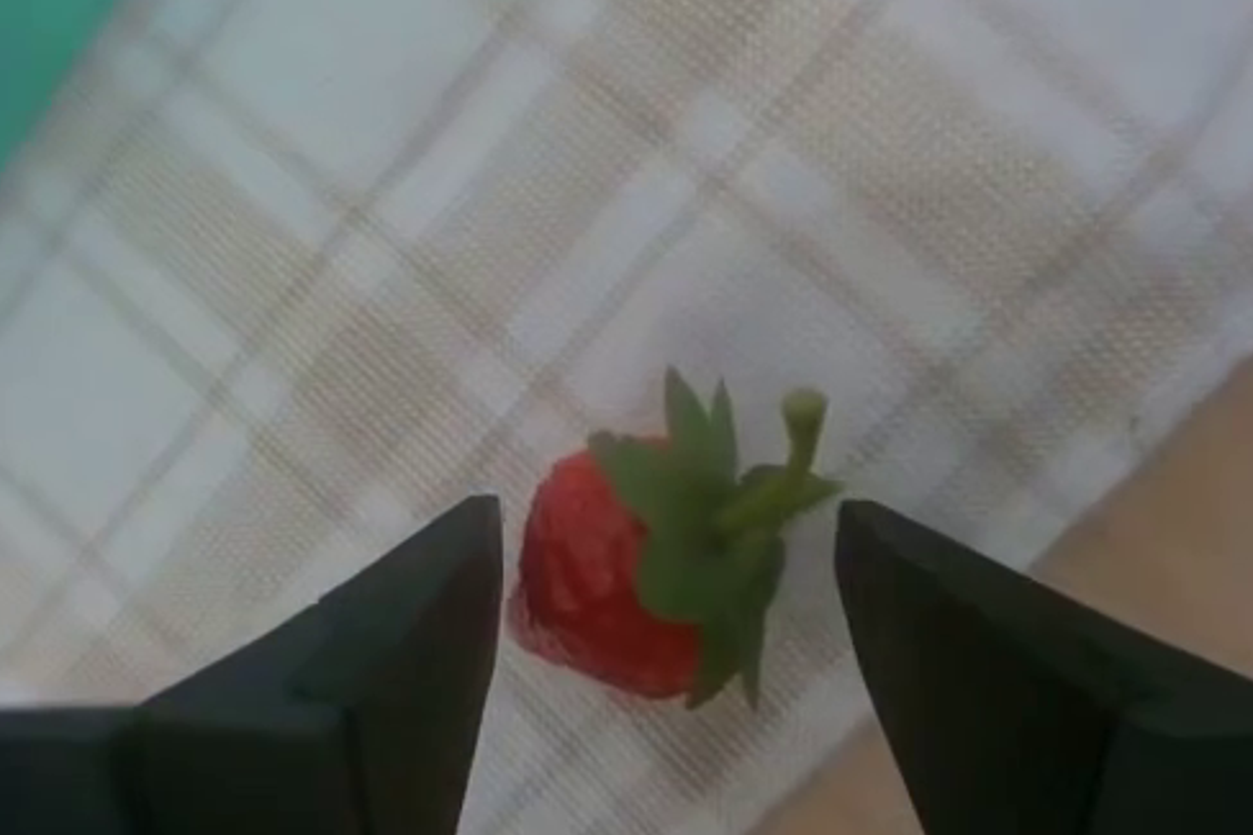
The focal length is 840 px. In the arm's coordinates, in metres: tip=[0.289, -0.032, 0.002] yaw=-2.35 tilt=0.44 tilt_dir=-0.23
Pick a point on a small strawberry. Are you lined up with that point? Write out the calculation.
Small strawberry: at (645, 576)
Going straight down, the gripper lands at: (681, 549)
Error right in the picture ≈ -0.003 m
Error up in the picture ≈ -0.003 m
Picture right, in the arm's axes = (cos(yaw), sin(yaw)) = (cos(-2.35), sin(-2.35)) = (-0.703, -0.711)
Picture up, in the arm's axes = (-sin(yaw), cos(yaw)) = (0.711, -0.703)
Move = error right * picture right + error up * picture up = -0.003 * (-0.703, -0.711) + (-0.003) * (0.711, -0.703) = (0.000, 0.004) m
Goal = tip + move = (0.289, -0.032) + (0.000, 0.004) = (0.289, -0.028) m
Distance to move = sqrt(0.000^2 + 0.004^2) = 0.004 m
Lined up (within 0.02 m)? 0.004 < 0.02, so yes
